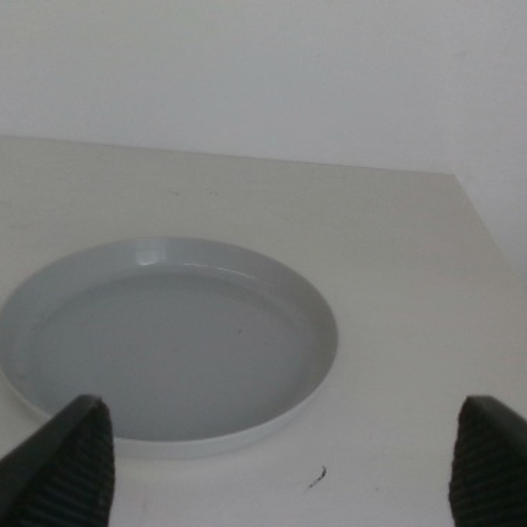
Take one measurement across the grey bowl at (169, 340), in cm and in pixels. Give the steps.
Physical span ≈ 19.0 cm
Edges: (4, 305), (326, 373)
Span in the image = √((326 - 4)² + (373 - 305)²) = 329 px
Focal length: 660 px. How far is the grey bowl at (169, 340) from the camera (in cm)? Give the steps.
Distance = focal length · physical span / span in the image = 660 · 19.0 / 329 = 38.1 cm
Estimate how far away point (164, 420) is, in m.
0.34
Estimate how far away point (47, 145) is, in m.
0.63
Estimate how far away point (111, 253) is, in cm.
44.6
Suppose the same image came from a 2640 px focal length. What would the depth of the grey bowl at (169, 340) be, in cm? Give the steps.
Distance = focal length · physical span / span in the image = 2640 · 19.0 / 329 = 152.5 cm
